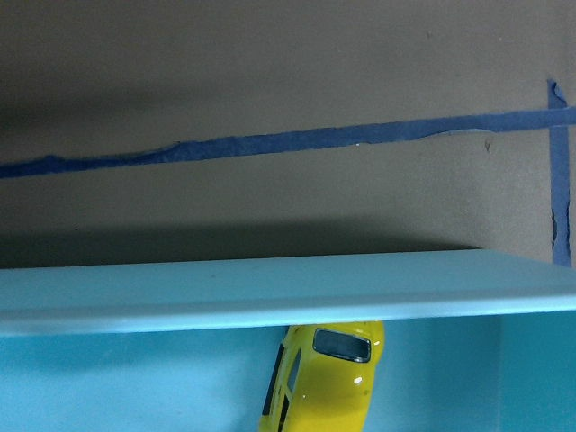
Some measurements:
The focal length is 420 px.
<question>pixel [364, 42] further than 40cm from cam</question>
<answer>no</answer>
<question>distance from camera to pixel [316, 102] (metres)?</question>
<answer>Roughly 0.208m.</answer>
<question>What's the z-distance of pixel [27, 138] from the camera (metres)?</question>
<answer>I'd estimate 0.204m.</answer>
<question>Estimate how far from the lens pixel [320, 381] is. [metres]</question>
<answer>I'd estimate 0.172m.</answer>
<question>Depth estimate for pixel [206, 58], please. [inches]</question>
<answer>Estimated at 8.0in.</answer>
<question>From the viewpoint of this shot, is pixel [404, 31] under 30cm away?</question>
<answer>yes</answer>
